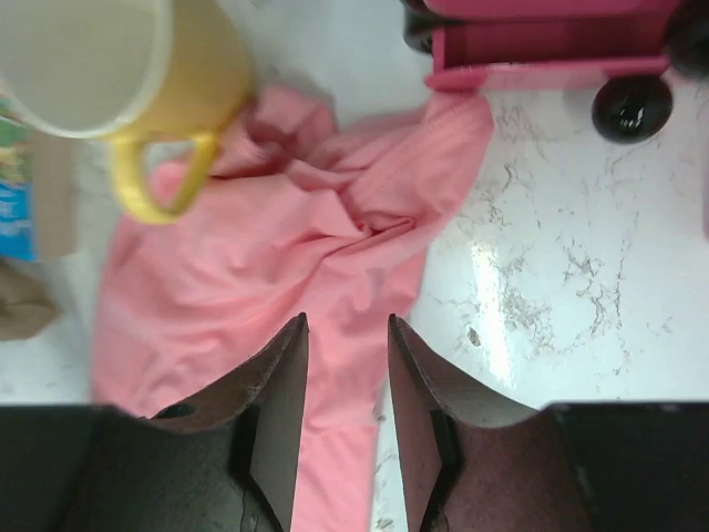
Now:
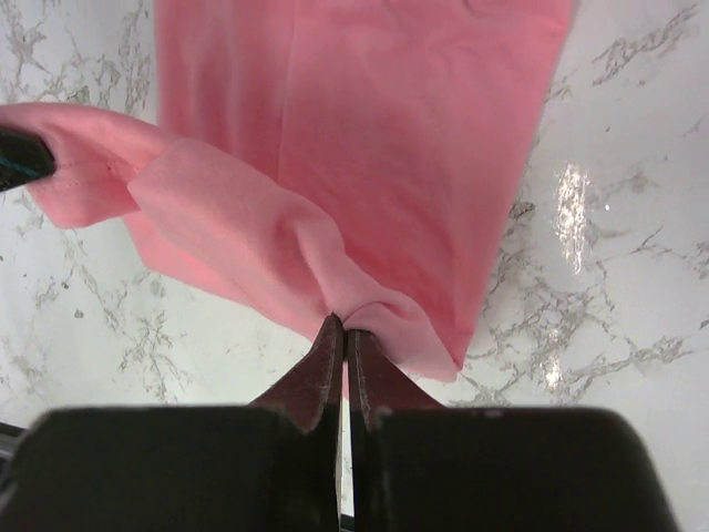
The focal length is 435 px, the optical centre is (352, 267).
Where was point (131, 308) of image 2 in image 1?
out of view
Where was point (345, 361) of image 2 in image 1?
on the gripper
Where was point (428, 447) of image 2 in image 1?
on the gripper
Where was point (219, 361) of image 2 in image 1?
out of view
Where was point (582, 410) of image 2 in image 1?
on the gripper
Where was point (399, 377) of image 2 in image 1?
on the gripper
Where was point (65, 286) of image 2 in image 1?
out of view
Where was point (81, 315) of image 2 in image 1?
out of view
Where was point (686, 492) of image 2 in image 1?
out of view
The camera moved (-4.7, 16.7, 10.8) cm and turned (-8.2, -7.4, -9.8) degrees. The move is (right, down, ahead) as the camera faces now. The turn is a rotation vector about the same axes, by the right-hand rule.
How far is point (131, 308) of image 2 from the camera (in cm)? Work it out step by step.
Match in image 1: out of view, so can't triangulate
Estimated depth: about 32.5 cm
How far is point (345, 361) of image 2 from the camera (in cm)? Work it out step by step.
Match in image 1: it moves with the camera, so can't triangulate
Estimated depth: about 11.1 cm
